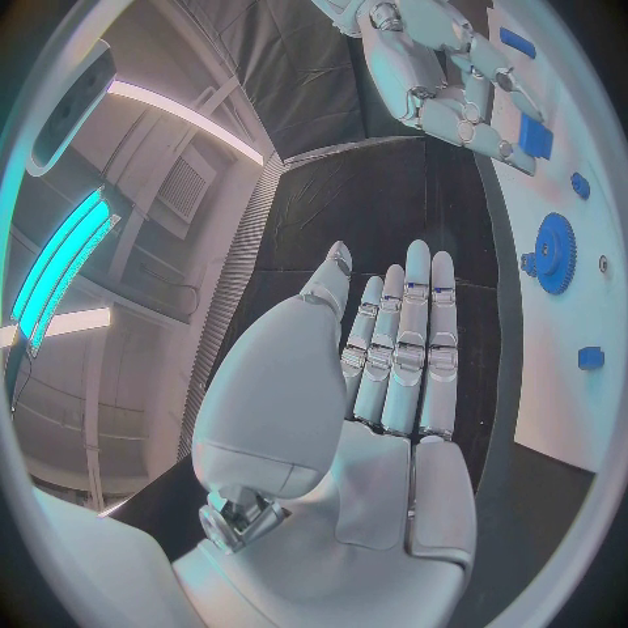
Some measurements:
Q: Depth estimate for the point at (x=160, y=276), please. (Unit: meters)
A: 1.342 m
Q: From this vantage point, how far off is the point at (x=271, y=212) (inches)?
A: 49.5 in
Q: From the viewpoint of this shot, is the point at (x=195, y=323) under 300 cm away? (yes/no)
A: yes
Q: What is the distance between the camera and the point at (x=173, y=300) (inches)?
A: 56.7 in
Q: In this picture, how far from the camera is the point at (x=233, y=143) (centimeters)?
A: 128.5 cm
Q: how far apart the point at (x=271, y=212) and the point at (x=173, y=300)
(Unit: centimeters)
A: 122.6 cm
